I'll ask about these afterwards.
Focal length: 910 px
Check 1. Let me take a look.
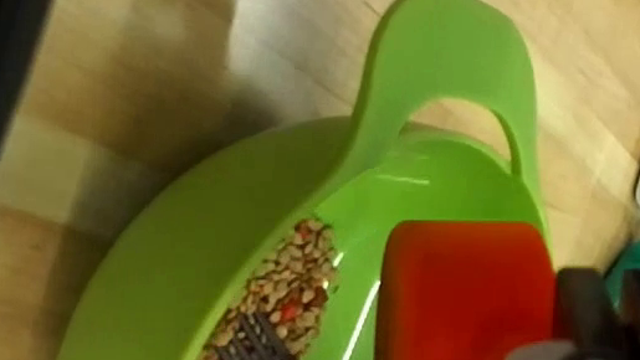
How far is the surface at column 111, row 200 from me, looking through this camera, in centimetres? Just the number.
29.8
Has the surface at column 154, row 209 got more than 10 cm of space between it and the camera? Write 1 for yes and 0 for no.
1
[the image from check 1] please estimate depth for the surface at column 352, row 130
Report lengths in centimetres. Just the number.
23.5
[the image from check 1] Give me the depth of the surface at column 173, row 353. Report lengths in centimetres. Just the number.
21.3
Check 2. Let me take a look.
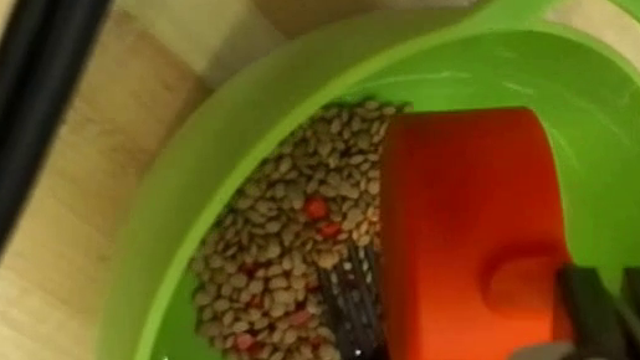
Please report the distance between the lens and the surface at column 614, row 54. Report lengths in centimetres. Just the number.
24.2
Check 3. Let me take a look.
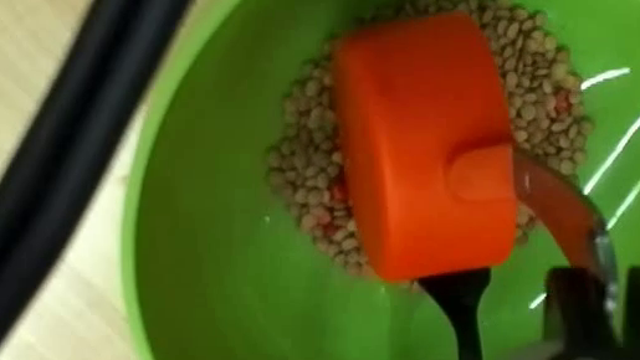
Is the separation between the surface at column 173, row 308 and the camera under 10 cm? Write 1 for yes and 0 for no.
0
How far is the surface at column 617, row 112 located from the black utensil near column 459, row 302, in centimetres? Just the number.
8.2
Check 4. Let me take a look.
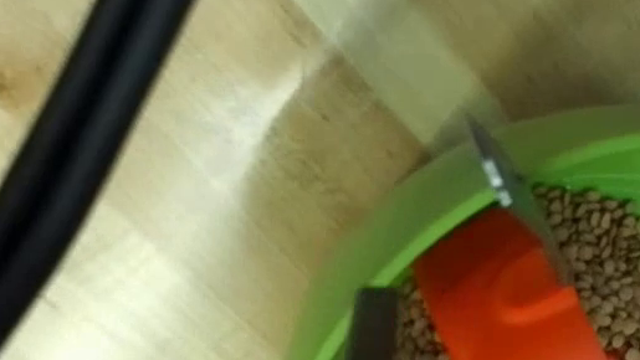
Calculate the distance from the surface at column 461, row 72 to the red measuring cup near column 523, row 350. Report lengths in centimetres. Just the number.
9.6
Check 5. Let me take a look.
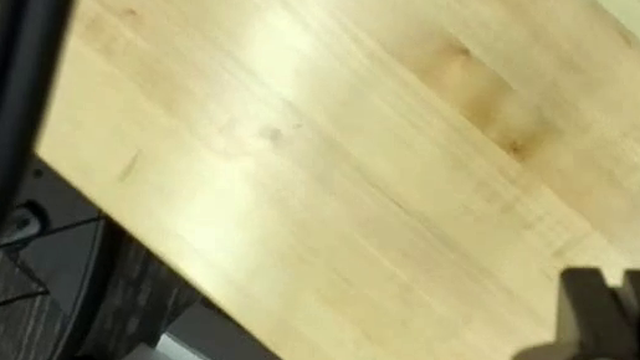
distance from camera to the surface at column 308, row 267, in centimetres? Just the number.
47.9
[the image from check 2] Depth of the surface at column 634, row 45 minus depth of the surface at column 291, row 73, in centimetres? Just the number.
14.3
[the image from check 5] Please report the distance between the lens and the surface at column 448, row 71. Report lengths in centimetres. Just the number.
41.1
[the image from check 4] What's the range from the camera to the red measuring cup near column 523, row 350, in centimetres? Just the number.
21.2
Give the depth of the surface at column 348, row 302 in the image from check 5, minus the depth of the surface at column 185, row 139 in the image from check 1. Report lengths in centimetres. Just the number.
16.4
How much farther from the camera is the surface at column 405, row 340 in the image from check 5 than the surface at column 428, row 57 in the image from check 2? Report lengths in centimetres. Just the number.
19.1
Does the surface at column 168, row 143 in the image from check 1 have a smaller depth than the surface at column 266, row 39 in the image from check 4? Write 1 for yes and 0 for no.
0
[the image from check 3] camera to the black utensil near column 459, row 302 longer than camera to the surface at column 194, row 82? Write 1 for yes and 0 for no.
1
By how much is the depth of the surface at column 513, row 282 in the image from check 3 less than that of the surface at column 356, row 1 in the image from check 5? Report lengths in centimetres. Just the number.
10.7
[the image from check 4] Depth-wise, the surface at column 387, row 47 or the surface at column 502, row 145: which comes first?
surface at column 502, row 145
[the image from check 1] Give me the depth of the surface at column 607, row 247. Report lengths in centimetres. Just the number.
56.7
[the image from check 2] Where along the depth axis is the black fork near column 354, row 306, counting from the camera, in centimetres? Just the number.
30.9
